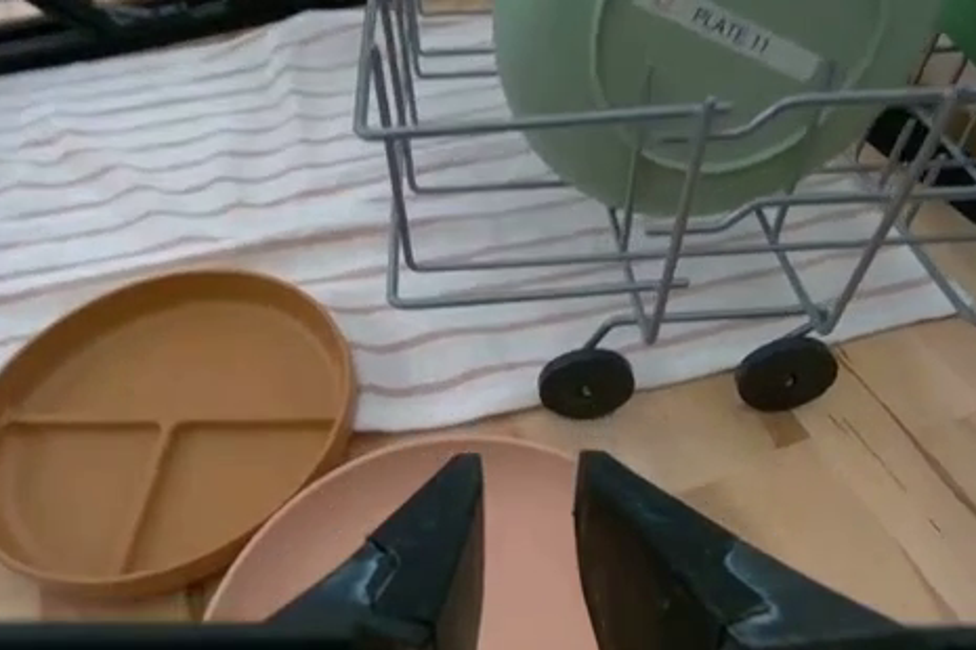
Relative to where the jaws point in the wrist view, the pink plate at x=513, y=627 is 13.4 centimeters down.
Measured along the approach axis, the fingertips are short of the pink plate at x=513, y=627 by 12.7 centimeters.
